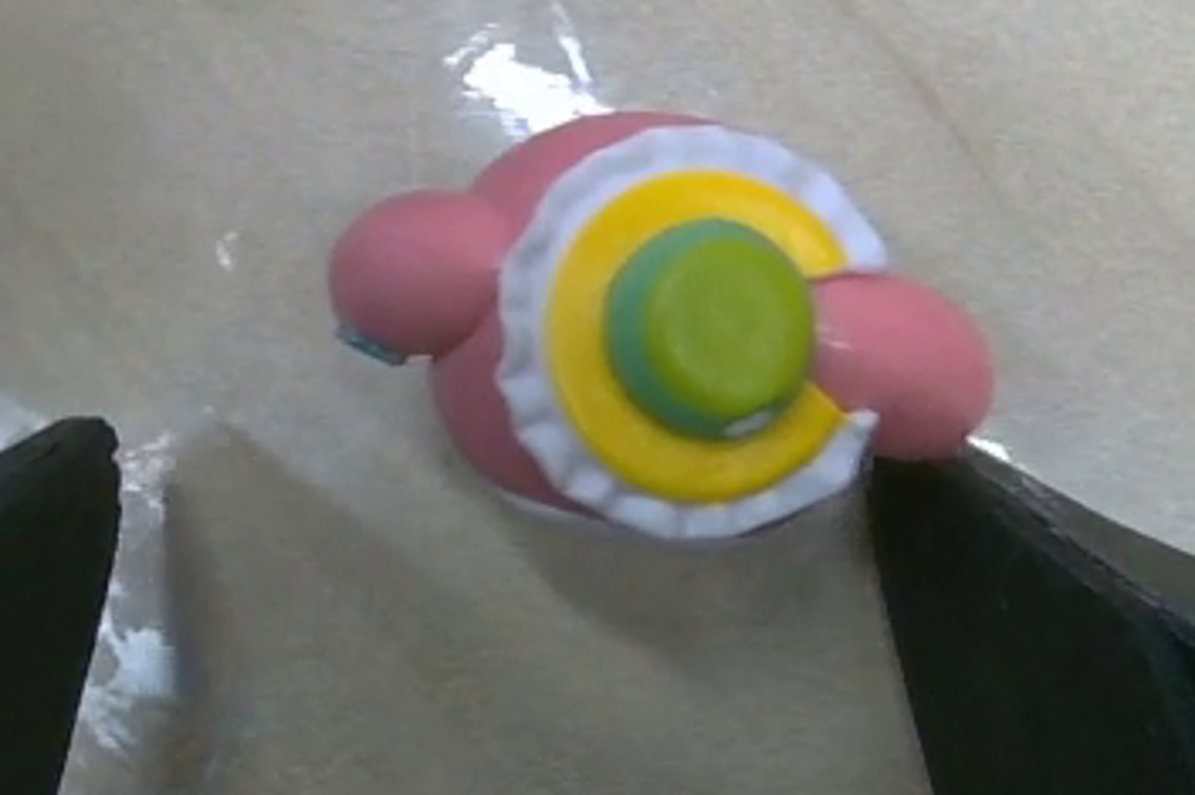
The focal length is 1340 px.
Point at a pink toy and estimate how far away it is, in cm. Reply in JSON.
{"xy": [658, 316], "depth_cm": 9.8}
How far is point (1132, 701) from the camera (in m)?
0.09
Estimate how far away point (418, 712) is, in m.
0.15
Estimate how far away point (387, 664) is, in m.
0.16
